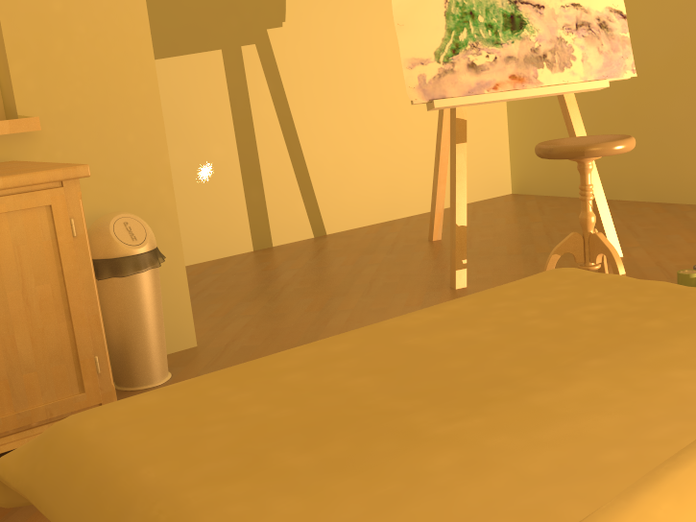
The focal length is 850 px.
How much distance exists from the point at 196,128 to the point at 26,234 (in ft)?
8.31

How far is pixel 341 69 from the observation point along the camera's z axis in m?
4.86

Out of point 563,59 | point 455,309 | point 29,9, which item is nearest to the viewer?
point 455,309

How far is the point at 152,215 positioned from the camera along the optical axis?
2.82 metres

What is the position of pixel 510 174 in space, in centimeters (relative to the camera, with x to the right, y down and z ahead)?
(108, -58, 572)

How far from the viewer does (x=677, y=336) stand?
4.13 feet

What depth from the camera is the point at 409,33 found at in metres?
3.29

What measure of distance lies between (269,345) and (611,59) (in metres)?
1.89

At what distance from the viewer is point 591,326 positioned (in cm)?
135

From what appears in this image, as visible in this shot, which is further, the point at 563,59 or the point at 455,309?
the point at 563,59

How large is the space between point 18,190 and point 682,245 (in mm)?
2854

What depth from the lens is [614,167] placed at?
5.03 meters

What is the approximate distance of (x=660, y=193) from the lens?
4812 mm

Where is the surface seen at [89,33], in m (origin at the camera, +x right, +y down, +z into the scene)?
(-0.80, -0.71, 2.64)

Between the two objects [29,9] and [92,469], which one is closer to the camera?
[92,469]

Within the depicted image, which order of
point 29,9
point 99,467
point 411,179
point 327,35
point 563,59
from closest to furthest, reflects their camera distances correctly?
point 99,467
point 29,9
point 563,59
point 327,35
point 411,179

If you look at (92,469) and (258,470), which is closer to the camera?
(258,470)

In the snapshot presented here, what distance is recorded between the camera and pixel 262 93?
4585mm

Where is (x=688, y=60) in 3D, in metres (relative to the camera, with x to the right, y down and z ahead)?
(1.79, -1.05, 4.52)

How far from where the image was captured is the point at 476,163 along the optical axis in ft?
18.2

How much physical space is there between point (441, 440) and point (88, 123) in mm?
2025

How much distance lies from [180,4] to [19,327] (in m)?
2.73

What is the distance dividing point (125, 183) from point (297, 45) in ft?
7.13
